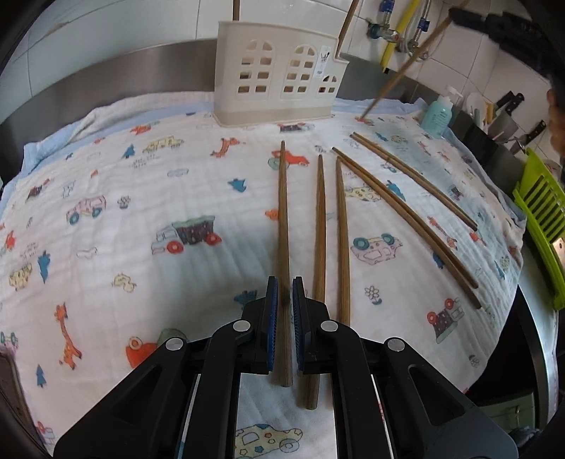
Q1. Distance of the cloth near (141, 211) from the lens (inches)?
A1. 6.0in

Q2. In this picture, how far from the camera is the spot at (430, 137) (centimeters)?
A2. 42.0cm

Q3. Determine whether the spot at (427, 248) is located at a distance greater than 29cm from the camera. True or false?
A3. False

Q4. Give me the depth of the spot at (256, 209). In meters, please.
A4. 0.176m

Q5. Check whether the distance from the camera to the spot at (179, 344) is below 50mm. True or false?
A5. False

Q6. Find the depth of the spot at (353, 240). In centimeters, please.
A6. 17.4cm

